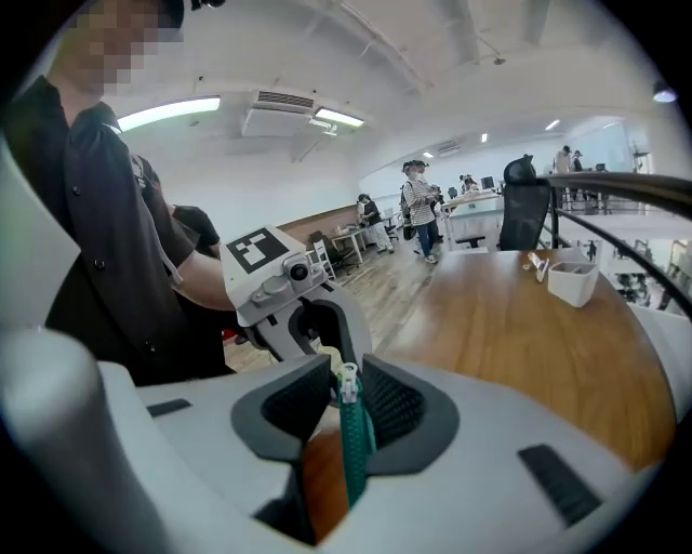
Q: For this image, determine the depth of pixel (x=391, y=337).
A: ~1.40 metres.
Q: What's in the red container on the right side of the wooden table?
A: The container on the table is white, not red.
Q: In this picture, how far from the camera is pixel (x=284, y=173)?
A: ~2.94 metres.
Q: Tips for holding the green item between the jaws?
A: Grip gently and keep it steady.
Q: I'd like the distance from the camera to the point at (x=346, y=381).
A: ~0.10 metres.
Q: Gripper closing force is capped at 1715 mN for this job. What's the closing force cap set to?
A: 1715 mN
Q: Please report the distance between the lens and pixel (x=233, y=216).
A: ~2.40 metres.
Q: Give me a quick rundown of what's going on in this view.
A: A gripper is holding a green item with a white piece at its top, next to a wooden table with a white container on it. A person in a dark shirt stands on the left with a second gripper device bearing a black and white marker. Other people, desks and an office chair are in the bright room behind.
